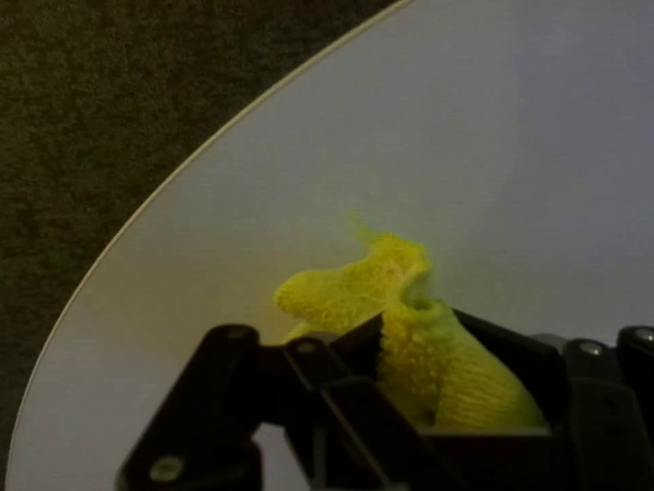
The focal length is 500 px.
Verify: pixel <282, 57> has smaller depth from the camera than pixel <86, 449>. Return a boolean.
False
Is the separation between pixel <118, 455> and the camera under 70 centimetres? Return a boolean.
True
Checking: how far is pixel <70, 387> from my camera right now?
~35.5 centimetres
